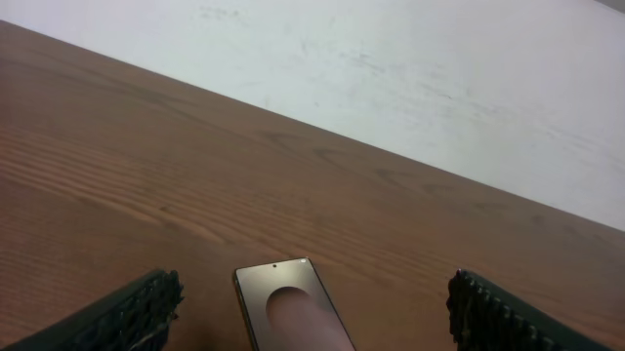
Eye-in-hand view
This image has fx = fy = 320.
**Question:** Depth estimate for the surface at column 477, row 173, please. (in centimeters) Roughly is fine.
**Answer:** Maybe 67cm.

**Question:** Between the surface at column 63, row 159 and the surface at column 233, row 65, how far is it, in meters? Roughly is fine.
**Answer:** approx 0.32m

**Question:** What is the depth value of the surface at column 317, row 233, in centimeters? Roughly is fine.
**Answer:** The depth is 36cm.

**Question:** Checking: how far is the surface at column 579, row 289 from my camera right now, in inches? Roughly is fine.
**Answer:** It's 18in away.

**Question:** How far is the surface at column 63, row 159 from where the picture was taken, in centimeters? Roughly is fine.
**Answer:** Somewhere near 32cm.

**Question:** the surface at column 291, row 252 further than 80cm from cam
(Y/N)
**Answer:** N.

